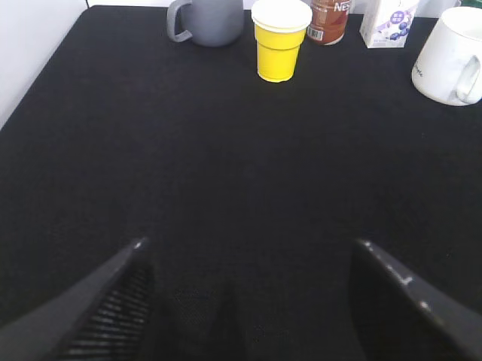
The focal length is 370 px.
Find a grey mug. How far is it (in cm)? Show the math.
Pixel: (206, 21)
Endpoints: (166, 23), (243, 23)
Span in the image = 243 - 166 = 77 px
Physical span ≈ 11.1 cm
Depth = focal length × physical span / span in the image = 370 × 11.1 / 77 = 53.3 cm
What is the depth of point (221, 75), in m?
0.48
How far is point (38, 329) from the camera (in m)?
0.07
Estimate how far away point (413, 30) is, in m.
0.58
